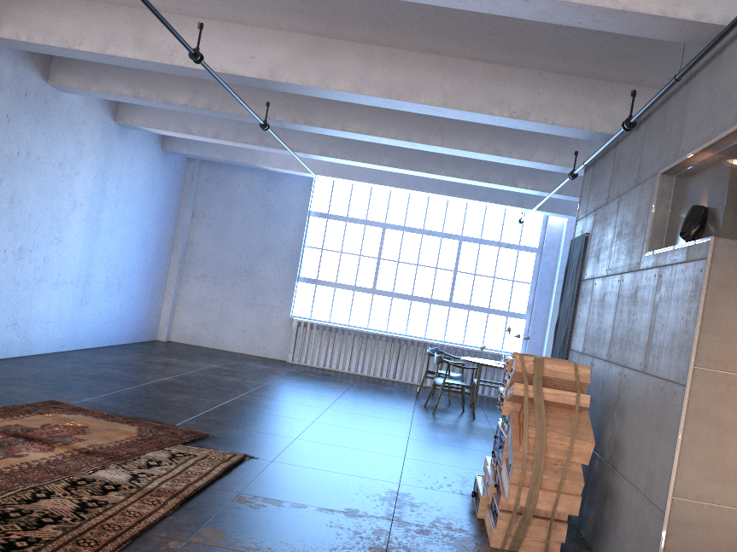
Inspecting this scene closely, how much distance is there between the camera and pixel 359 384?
13.0 m

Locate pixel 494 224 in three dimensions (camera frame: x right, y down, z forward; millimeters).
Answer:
(2465, -1005, 14762)

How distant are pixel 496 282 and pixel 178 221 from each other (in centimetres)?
632

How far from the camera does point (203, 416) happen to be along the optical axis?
7.94 meters

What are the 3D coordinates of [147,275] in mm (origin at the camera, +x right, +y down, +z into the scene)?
(-3980, -11, 13879)

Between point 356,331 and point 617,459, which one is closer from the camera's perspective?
point 617,459

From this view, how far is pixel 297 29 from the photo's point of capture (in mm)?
7453

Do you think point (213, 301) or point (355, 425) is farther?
point (213, 301)

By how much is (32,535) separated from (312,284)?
36.5ft

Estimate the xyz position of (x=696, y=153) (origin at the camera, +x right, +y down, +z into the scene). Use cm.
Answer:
(198, -74, 448)

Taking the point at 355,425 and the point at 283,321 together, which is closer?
the point at 355,425

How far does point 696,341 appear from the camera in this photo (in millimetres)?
3918

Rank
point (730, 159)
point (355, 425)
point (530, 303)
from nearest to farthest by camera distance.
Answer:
point (730, 159) < point (355, 425) < point (530, 303)

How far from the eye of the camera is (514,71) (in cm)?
736

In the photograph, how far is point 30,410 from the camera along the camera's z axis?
681 cm

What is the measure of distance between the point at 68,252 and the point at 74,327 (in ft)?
4.02

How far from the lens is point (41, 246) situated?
400 inches

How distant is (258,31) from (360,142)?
387 cm

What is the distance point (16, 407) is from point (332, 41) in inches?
176

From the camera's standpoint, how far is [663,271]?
4.72 metres

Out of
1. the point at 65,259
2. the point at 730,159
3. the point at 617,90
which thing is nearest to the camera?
the point at 730,159

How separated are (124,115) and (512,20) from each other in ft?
23.9

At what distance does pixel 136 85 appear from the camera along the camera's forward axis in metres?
9.59
